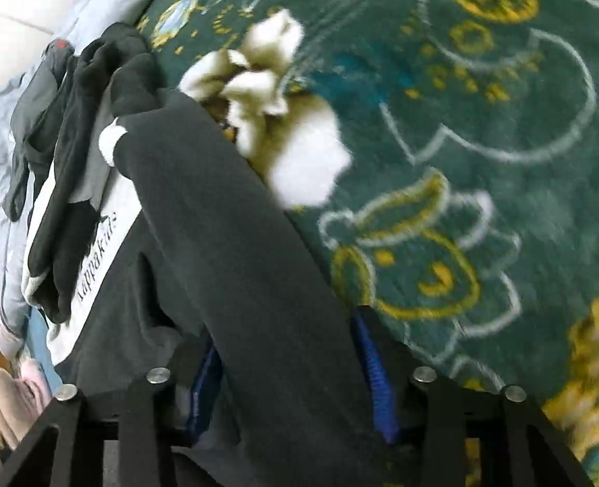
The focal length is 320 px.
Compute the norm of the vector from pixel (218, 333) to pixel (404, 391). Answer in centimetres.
6.4

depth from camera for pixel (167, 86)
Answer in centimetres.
21.7

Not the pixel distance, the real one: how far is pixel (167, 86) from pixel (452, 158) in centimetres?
21.9

